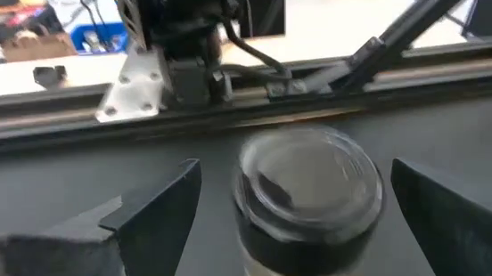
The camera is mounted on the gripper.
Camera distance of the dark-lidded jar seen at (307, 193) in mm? 68 millimeters
